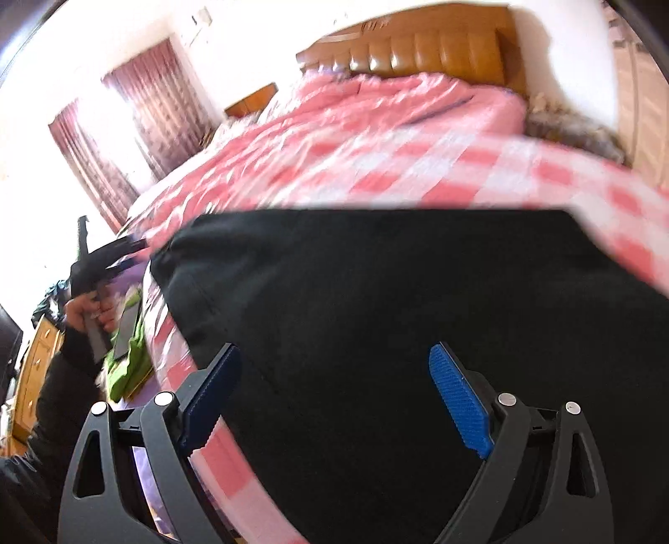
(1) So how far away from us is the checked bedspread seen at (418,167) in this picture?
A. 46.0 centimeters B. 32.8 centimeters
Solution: B
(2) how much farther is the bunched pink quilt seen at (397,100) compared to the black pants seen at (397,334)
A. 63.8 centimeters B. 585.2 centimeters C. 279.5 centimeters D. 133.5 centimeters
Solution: A
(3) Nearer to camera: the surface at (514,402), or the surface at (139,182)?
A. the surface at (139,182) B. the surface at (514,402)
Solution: B
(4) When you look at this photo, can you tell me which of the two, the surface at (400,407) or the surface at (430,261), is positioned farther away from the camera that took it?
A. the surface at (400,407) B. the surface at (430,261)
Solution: B
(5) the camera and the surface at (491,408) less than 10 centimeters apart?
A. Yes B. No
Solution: A
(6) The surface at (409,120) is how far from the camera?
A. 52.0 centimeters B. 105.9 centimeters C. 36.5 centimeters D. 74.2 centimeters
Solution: D
